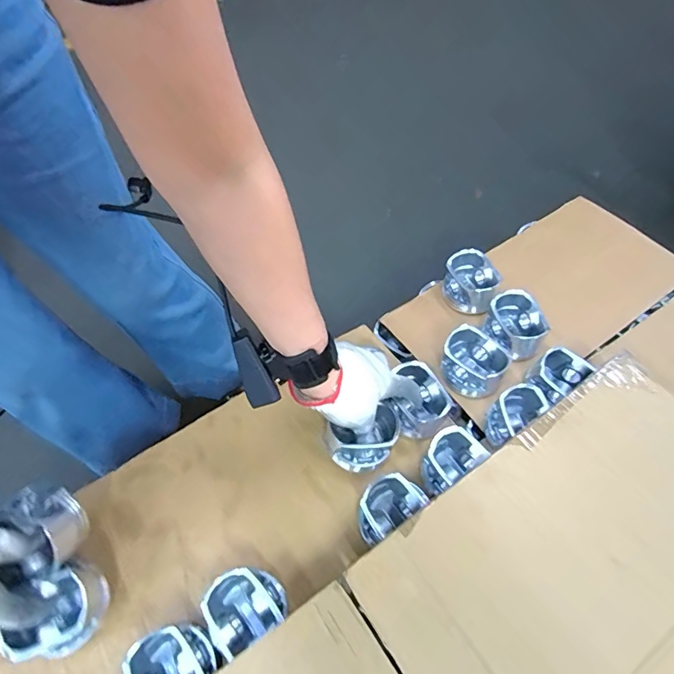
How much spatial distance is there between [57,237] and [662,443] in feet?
2.105

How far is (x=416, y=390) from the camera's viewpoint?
510 millimetres

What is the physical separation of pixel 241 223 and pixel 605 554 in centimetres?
41.4

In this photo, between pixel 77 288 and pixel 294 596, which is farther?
pixel 77 288

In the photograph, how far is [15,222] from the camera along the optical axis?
1.518 ft

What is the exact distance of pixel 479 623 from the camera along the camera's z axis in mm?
380

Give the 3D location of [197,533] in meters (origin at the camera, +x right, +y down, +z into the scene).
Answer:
(-0.146, 0.206, 0.484)

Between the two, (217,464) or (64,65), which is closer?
(64,65)

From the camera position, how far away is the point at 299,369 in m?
0.391

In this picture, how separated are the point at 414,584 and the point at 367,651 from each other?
0.065m

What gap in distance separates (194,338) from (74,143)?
311mm

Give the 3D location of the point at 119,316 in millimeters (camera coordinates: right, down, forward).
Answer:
(-265, -25, 563)

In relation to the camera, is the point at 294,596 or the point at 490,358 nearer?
the point at 294,596

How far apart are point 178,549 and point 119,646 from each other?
0.094m

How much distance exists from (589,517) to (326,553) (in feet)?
0.827

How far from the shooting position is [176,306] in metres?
0.613

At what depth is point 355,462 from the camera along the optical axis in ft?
1.602

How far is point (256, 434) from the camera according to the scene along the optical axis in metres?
0.542

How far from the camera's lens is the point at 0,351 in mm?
466

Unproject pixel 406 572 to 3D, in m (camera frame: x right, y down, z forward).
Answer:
(0.060, 0.205, 0.400)

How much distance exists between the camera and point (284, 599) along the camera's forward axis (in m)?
0.439

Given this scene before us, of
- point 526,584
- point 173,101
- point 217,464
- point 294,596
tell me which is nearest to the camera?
point 173,101

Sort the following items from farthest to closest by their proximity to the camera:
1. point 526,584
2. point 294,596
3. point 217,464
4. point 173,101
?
point 217,464, point 294,596, point 526,584, point 173,101
